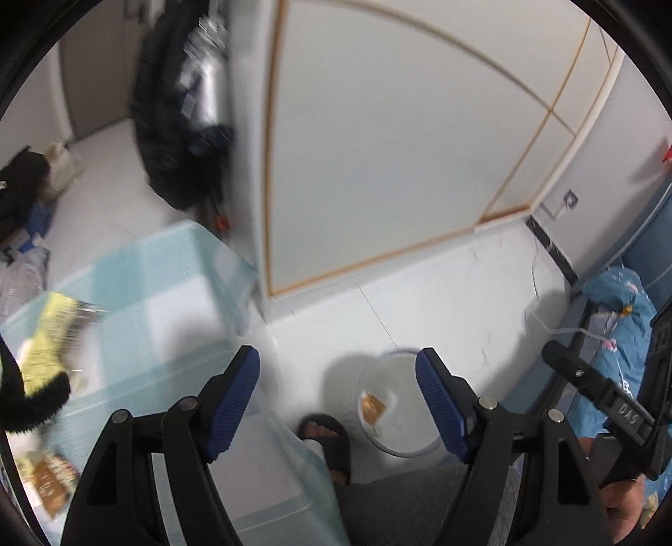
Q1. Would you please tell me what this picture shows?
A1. A black gripper with blue pads is held in a room, beside a table with a checked cloth and above a pale floor with a round bin on it.

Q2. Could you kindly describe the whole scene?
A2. This is an indoor room with a pale tiled floor and large white panels edged in a tan trim. A table with a blue-green and white checked cloth and some packets is on the left, while blue patterned fabric is on the right. In the foreground are a black gripper with blue pads, a person's sandalled foot and a round bin with something brown inside.

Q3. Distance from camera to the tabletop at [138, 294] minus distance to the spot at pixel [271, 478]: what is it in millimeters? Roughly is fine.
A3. By about 52 millimeters.

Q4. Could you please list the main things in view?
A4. Gripper, checked tablecloth, packets, round bin, sandalled foot, white panelling, blue bedding, dark hanging items

